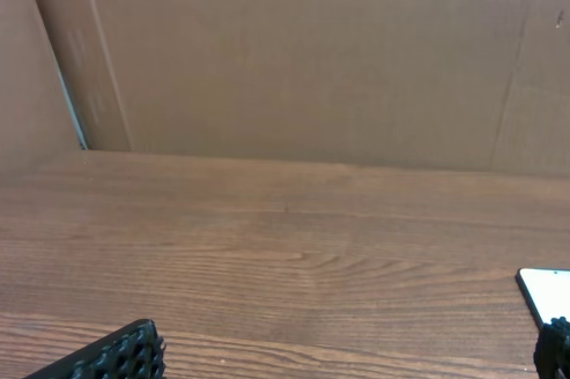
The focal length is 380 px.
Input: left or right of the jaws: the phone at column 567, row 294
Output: The phone at column 567, row 294? right.
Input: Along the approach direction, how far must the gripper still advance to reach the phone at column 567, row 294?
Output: About 8.0 in, forward only.
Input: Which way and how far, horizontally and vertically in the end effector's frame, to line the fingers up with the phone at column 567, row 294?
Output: Move the gripper 8.1 in to the right and 5.9 in down.
